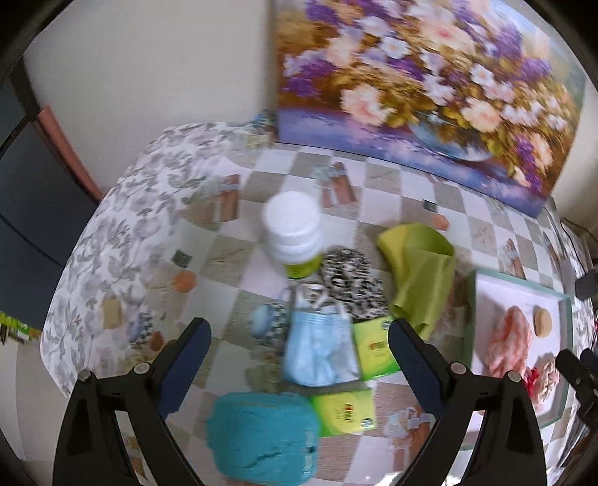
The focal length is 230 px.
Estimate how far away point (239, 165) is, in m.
0.367
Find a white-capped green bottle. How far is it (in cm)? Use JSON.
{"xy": [292, 232], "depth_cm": 18.8}
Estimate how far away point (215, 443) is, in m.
0.126
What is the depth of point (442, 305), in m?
0.205
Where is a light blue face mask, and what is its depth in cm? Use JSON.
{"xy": [318, 348], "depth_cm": 22.0}
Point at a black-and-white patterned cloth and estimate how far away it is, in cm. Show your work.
Position in the image: (351, 284)
Opposite edges: (332, 297), (372, 274)
Size in the image = √((372 - 332)² + (297 - 274)²) = 46 px
Real size ≈ 5.1 cm
Distance = focal length · real size / size in the image = 230 · 5.1 / 46 = 25.5 cm
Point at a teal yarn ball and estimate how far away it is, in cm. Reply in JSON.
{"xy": [262, 434], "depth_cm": 12.8}
